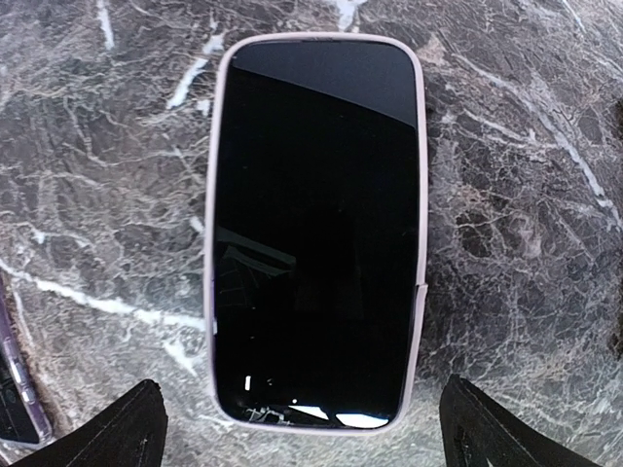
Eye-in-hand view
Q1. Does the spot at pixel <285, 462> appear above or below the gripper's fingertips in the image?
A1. below

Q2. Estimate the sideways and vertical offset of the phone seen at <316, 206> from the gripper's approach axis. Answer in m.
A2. right: 0.004, then up: 0.048

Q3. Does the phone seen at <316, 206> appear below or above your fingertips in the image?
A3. above

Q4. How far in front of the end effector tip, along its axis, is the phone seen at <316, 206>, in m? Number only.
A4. 0.041

